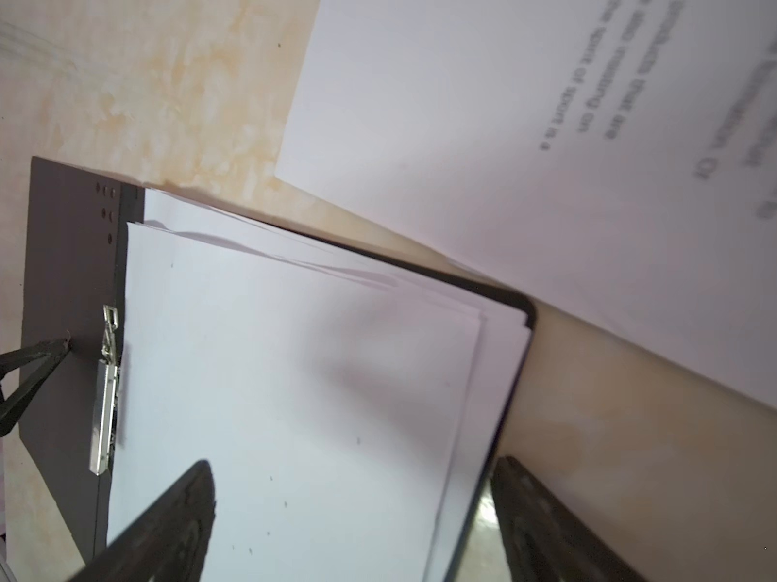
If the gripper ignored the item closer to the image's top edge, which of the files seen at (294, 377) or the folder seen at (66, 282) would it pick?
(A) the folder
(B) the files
(B) the files
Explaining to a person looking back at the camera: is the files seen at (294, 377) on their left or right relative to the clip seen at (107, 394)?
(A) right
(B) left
(B) left
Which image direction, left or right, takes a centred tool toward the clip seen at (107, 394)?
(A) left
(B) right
(A) left
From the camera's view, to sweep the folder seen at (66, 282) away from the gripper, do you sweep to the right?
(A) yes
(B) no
(B) no
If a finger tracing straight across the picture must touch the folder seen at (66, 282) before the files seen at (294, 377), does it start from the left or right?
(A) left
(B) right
(A) left
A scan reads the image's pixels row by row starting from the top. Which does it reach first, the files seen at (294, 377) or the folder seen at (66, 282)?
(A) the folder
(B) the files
(A) the folder
